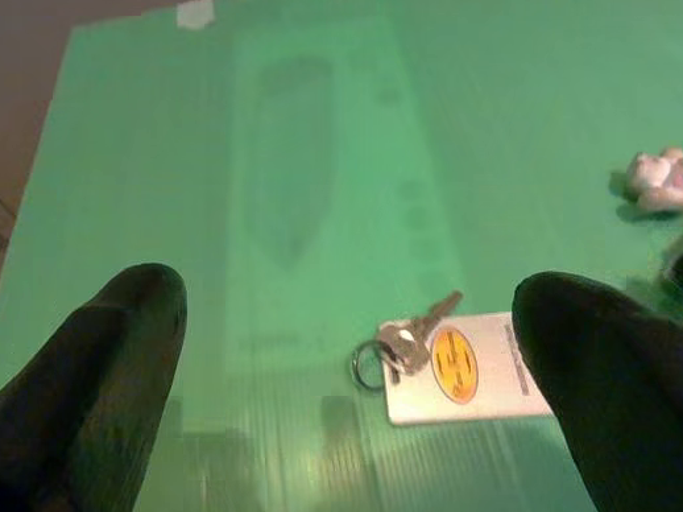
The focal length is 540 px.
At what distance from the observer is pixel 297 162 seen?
0.340m

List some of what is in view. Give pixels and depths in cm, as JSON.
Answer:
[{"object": "white tag", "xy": [470, 367], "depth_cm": 25.3}]

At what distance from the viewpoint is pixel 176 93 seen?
38.9 centimetres

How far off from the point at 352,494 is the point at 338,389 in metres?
0.046

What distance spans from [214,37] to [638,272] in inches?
13.54

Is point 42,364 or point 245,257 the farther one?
point 245,257

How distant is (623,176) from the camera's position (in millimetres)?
317

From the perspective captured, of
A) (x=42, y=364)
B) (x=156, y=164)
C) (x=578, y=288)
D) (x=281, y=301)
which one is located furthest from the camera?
(x=156, y=164)

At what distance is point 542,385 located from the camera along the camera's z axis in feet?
0.315

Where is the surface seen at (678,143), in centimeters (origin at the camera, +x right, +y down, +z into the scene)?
(20.1, -6.7, 33.0)

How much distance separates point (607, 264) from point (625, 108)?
126 mm

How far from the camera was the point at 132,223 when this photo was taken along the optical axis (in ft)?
1.056

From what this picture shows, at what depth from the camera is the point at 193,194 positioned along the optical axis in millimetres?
331

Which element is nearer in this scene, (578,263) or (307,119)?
(578,263)

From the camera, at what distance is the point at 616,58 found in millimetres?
379

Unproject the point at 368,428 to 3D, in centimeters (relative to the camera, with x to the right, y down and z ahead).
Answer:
(1.2, 7.7, 24.2)

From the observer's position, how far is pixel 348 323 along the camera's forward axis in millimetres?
272

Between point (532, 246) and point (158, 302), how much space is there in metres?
0.245
